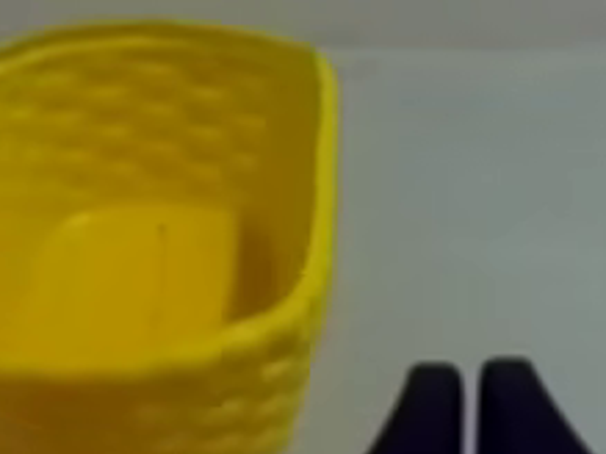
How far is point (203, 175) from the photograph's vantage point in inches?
23.45

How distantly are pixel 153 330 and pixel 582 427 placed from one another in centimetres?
21.6

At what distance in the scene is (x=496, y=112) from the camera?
67.4cm

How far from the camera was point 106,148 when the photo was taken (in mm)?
585

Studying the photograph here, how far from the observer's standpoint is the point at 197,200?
0.602m

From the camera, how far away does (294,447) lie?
0.484m

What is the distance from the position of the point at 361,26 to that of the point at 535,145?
15.8 centimetres

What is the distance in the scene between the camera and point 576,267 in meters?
0.566

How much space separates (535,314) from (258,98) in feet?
0.596

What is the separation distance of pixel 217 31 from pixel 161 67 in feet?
0.125

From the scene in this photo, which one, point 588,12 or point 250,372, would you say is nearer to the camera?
point 250,372

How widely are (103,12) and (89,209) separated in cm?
19.5

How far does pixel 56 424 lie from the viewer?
392mm

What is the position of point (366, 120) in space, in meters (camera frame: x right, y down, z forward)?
(0.040, -0.067, 0.670)

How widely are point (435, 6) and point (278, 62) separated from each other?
0.223 m

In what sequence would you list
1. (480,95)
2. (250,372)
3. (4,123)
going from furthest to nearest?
(480,95), (4,123), (250,372)

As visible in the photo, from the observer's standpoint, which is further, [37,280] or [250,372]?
[37,280]

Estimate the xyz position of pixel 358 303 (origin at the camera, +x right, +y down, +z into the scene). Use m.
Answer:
(0.028, 0.039, 0.553)

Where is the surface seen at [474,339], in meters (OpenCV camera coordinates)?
(0.085, 0.056, 0.531)

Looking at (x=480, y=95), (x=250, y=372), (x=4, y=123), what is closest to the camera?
(x=250, y=372)

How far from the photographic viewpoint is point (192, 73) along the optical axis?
558 millimetres

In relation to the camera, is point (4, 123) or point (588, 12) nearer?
point (4, 123)

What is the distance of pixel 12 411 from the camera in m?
0.388
